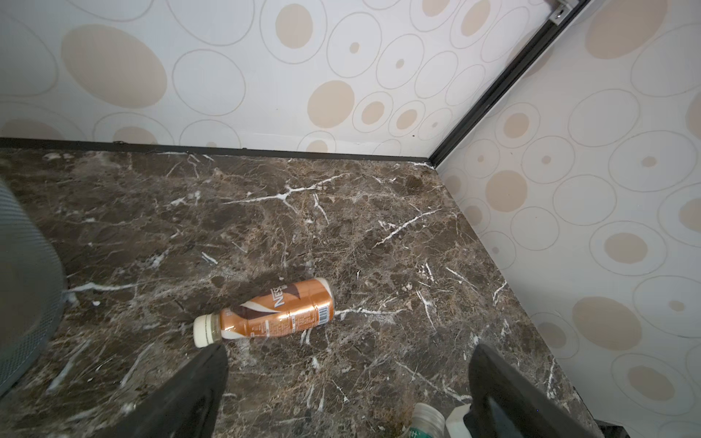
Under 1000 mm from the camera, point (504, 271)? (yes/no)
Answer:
yes
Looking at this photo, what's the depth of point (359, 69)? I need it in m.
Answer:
The camera is 0.472 m from point (359, 69).
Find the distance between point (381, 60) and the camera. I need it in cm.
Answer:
Depth: 47.4 cm.
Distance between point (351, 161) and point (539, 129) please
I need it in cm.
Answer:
Roughly 45.7 cm.
